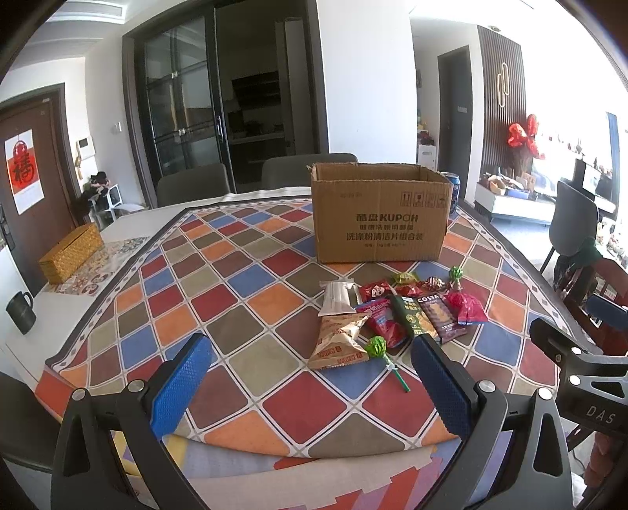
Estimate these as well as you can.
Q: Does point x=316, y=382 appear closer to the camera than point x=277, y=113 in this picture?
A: yes
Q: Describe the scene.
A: A wide-angle view shows a table with a colourful diamond-patterned cloth, holding a cardboard box and a pile of snack packets and lollipops. Black gripper jaws with blue pads reach in from both sides at the bottom. Behind the table are grey chairs, a dark-framed glass door and a bright room with red balloons.
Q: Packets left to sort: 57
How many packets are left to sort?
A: 57 packets
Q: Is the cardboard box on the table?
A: Yes, it's standing on the table.
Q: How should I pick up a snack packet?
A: Grip it gently to avoid crushing it.
